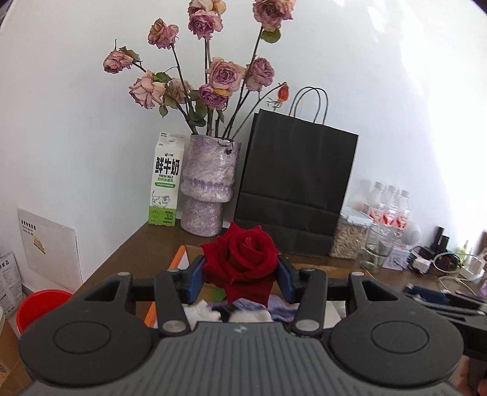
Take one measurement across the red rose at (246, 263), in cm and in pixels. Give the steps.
Physical size ≈ 4.4 cm
Edge pixels: (206, 259), (276, 267)
Size in pixels = √((276 − 206)² + (267 − 259)²) = 70 px
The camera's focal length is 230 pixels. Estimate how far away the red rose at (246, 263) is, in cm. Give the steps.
Distance = focal length × physical size ÷ size in pixels = 230 × 4.4 ÷ 70 = 14.5 cm
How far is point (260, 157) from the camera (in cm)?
51.9
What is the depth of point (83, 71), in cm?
54.4
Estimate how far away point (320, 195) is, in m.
0.531
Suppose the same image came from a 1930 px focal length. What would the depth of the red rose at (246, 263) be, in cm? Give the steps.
Distance = focal length × physical size ÷ size in pixels = 1930 × 4.4 ÷ 70 = 121.3 cm
